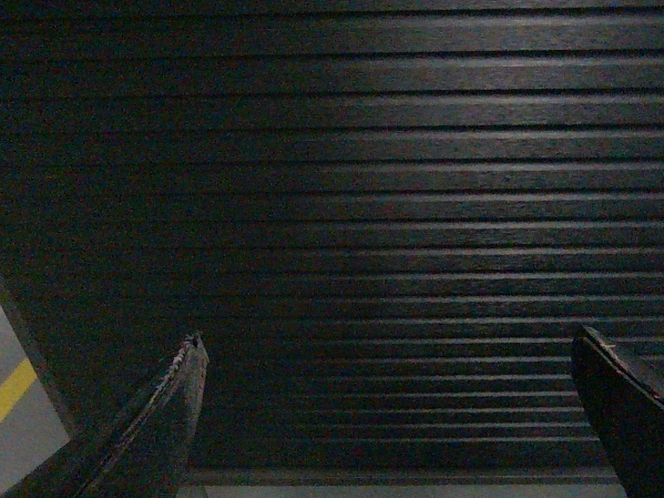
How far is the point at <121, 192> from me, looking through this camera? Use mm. 313
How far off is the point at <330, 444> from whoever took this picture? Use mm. 445
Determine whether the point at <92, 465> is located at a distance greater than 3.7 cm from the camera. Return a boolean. True
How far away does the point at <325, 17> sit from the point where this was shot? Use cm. 25.5
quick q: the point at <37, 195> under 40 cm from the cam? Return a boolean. True
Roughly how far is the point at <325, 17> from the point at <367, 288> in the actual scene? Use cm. 19.0
